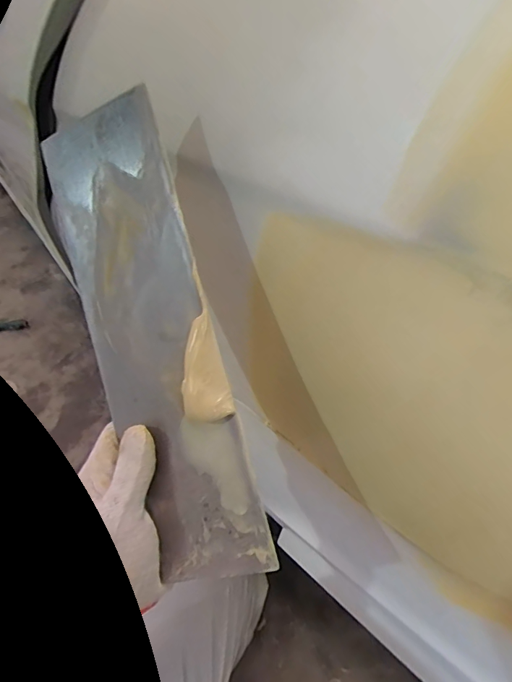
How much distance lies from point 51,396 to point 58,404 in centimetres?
4.0

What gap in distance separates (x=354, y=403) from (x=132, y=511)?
0.531 feet

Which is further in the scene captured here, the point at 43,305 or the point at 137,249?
the point at 43,305

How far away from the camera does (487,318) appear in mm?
205

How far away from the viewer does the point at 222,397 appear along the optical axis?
0.903ft

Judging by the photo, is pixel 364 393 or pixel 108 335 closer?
pixel 364 393

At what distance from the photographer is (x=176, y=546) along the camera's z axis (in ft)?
0.974

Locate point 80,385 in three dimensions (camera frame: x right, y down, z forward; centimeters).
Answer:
(-54.0, 13.7, 129.2)

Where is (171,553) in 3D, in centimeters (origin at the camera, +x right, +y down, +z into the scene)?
(-6.0, 15.1, 29.8)

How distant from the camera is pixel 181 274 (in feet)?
0.947

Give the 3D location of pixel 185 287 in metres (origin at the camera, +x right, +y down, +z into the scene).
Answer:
(-0.048, -0.036, 0.287)

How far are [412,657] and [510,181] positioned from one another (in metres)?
0.554

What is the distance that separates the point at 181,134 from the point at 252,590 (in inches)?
25.97

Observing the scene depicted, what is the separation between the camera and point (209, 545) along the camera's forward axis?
288 millimetres

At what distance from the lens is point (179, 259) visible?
289 mm

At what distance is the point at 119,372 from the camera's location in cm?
31.7

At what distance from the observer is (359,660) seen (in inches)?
30.61

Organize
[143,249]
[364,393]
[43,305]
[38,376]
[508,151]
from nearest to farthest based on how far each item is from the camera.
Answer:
[508,151]
[364,393]
[143,249]
[38,376]
[43,305]

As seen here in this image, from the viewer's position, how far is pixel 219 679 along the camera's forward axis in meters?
0.587

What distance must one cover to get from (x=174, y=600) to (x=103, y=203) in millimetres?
516

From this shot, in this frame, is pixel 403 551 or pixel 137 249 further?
pixel 403 551

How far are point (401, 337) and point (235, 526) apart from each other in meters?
0.165

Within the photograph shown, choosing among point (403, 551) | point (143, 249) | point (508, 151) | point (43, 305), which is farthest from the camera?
point (43, 305)
